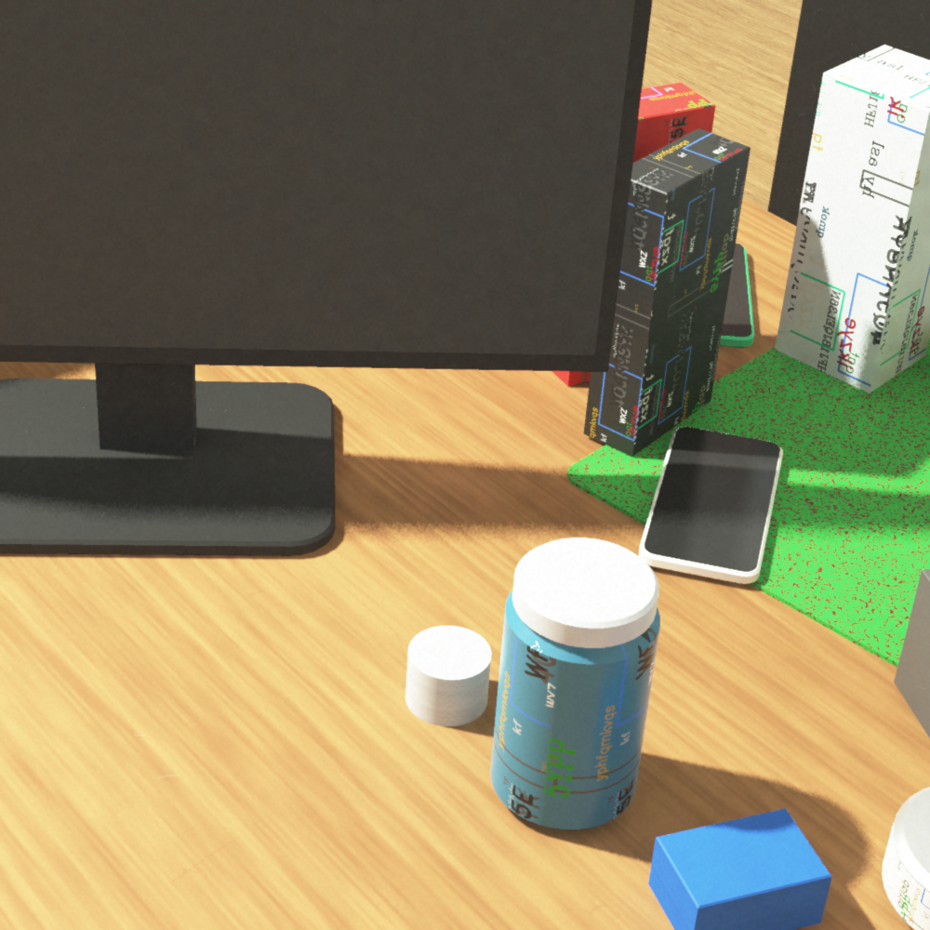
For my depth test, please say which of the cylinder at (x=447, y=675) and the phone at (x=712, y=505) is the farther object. phone
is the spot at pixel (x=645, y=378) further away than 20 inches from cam yes
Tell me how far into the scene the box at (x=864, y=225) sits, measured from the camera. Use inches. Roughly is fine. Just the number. 46
